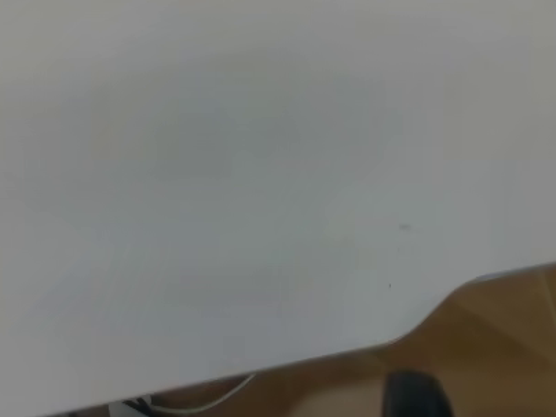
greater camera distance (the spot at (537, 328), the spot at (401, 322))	the spot at (537, 328)
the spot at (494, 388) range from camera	44.9 inches
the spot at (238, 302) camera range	17.0 inches
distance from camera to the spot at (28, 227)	17.4 inches
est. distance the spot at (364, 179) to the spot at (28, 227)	7.0 inches
